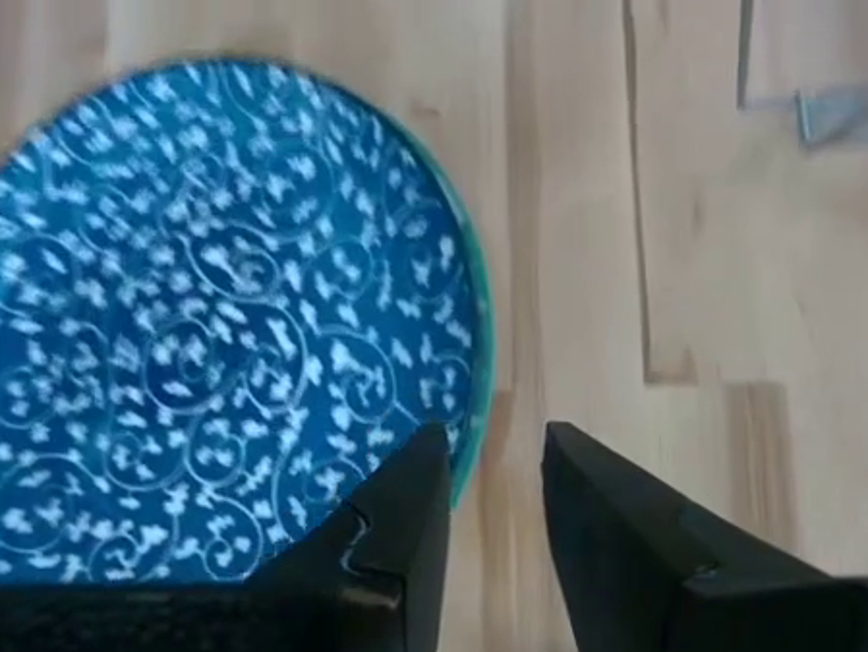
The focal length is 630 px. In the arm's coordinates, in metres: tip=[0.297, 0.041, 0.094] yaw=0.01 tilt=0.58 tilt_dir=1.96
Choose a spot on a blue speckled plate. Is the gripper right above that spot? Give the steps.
Blue speckled plate: at (209, 318)
Going straight down, the gripper lands at: (561, 454)
Error right in the picture ≈ -0.121 m
Error up in the picture ≈ 0.046 m
Picture right, in the arm's axes = (cos(yaw), sin(yaw)) = (cos(0.01), sin(0.01)) = (1.000, 0.010)
Picture up, in the arm's axes = (-sin(yaw), cos(yaw)) = (-0.010, 1.000)
Move = error right · picture right + error up · picture up = -0.121 · (1.000, 0.010) + 0.046 · (-0.010, 1.000) = (-0.121, 0.045) m
Goal = tip + move = (0.297, 0.041) + (-0.121, 0.045) = (0.176, 0.086) m
Length of the move = √((-0.121)² + 0.045²) = 0.129 m
Lined up (within 0.02 m)? 0.129 ≥ 0.02, so no
